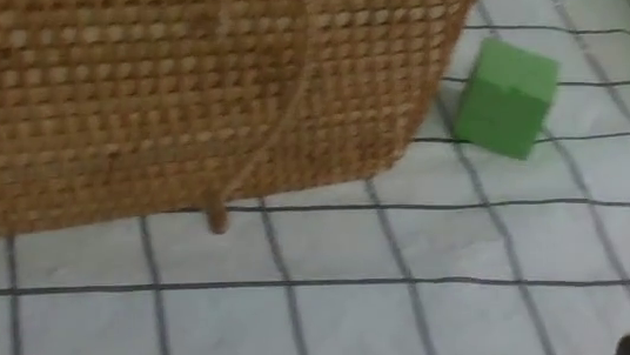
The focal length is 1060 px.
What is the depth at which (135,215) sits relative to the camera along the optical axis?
38.3 centimetres

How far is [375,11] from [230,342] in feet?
0.400

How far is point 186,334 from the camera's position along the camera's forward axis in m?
0.357

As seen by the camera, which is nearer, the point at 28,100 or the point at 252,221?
the point at 28,100

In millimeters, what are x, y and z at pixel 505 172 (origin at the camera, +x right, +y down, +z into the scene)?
(82, -2, 458)

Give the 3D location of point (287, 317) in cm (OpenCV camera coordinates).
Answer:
(-1.0, 4.9, 37.2)

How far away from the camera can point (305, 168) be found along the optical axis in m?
0.406

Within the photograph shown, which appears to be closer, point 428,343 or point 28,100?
point 28,100

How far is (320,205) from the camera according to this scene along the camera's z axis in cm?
41.6

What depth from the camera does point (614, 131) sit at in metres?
0.497

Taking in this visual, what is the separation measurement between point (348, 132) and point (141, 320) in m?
0.106

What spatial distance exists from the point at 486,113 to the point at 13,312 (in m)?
0.213

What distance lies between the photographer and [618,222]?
45.5 centimetres

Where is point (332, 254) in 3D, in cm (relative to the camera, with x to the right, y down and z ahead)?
(0.6, 2.9, 39.8)

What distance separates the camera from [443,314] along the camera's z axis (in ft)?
1.289

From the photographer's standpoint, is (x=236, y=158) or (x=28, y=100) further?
(x=236, y=158)

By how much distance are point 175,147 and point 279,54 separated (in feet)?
0.163

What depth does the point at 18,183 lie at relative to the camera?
34.6 centimetres

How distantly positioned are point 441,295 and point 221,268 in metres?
0.083

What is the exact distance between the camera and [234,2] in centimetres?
32.6

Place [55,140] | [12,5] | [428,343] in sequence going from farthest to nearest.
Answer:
[428,343], [55,140], [12,5]

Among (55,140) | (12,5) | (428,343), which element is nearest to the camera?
(12,5)

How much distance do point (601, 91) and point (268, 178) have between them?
7.84 inches
